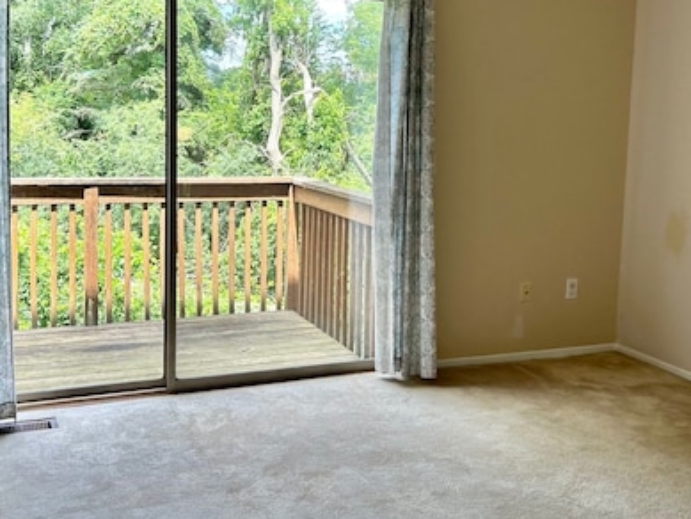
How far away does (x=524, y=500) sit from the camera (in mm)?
2824

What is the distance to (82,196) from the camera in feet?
12.2

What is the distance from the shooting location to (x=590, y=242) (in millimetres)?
4499

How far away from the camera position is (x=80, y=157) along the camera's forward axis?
3581 mm

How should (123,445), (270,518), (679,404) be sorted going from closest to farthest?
(270,518) < (123,445) < (679,404)

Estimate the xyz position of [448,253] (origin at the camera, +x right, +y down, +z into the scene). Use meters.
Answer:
(0.53, -0.03, 4.17)

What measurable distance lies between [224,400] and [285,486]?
2.95 feet

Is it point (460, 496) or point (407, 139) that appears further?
point (407, 139)

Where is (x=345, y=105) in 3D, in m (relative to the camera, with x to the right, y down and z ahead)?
(0.00, -0.77, 3.96)

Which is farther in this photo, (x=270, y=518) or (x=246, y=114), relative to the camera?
(x=246, y=114)

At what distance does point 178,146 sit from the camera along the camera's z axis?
3.67 m

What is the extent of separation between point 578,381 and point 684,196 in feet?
3.62

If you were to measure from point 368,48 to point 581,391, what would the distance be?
1.97 meters

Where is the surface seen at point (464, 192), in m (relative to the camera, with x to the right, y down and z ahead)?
(0.62, -0.35, 4.14)

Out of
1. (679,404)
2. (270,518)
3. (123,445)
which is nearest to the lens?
(270,518)

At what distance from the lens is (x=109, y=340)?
3998mm

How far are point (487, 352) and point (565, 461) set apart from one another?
4.15 ft

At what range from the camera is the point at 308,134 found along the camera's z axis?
3902mm

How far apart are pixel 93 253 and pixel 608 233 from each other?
2787mm

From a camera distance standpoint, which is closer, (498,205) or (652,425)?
(652,425)

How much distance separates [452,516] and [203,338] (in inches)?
66.5

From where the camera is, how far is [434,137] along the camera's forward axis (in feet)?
12.9

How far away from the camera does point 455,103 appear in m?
4.04
